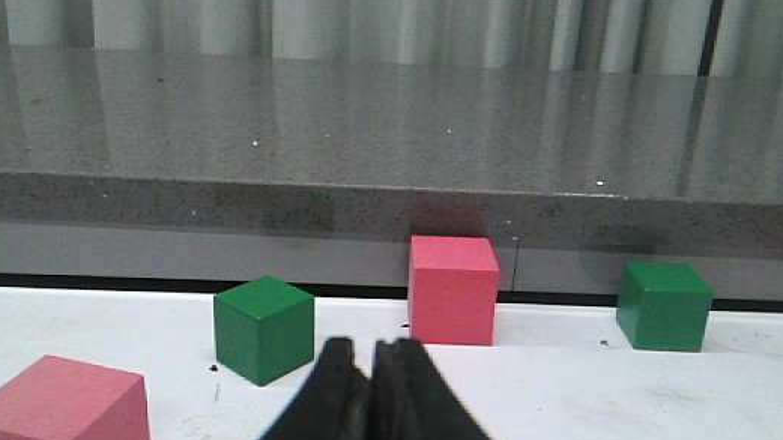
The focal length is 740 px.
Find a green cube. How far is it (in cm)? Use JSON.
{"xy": [265, 316], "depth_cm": 46.0}
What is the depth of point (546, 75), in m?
1.10
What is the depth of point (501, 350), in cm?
52.7
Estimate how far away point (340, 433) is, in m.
0.09
